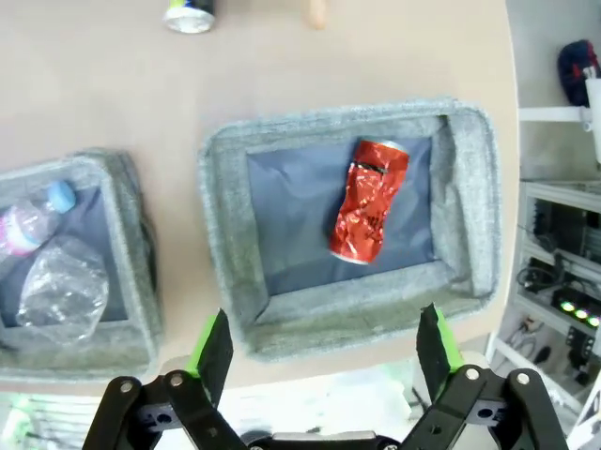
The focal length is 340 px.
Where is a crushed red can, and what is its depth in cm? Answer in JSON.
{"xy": [366, 201], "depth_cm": 33.3}
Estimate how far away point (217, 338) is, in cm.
12.1
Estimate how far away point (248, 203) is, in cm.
34.0
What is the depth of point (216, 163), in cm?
31.0
